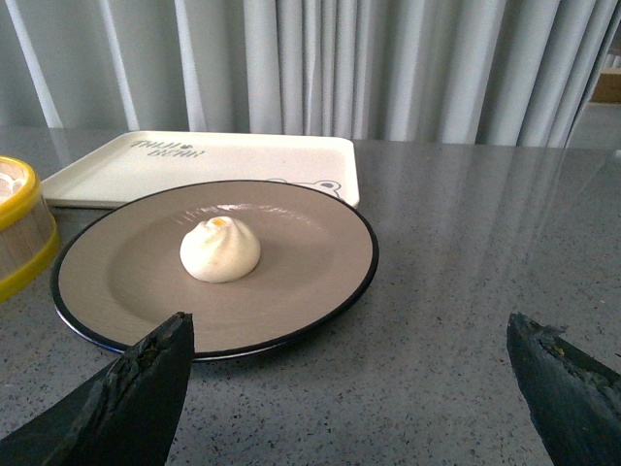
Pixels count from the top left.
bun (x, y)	(220, 250)
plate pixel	(320, 271)
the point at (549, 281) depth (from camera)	331mm
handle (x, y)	No handle visible
